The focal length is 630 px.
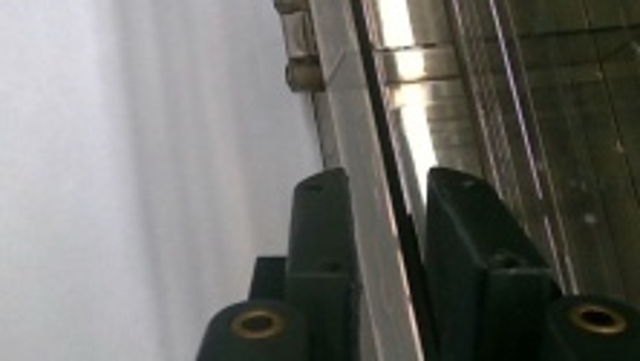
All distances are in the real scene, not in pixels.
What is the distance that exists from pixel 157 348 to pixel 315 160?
0.074 m

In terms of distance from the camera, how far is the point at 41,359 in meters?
0.175

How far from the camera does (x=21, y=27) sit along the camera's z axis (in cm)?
19.3

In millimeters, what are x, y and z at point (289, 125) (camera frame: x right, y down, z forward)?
(-10, -18, 202)

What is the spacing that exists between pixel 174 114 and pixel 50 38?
0.145 ft

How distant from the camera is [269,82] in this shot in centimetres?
20.4

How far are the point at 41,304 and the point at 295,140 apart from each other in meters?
0.088

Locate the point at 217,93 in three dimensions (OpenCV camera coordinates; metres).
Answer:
(-0.032, -0.028, 0.200)

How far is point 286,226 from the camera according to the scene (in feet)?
0.640

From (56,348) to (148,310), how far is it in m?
0.026

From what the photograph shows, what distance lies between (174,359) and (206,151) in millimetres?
62

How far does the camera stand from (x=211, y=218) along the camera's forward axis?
19.1cm

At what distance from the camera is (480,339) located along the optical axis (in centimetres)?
7.6

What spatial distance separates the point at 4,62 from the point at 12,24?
0.013 meters

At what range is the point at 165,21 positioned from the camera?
202 millimetres

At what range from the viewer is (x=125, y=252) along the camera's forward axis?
0.606 feet

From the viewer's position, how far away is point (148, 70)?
0.649 feet

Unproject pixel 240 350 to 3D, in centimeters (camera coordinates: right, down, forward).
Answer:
(-0.8, 1.8, 6.5)
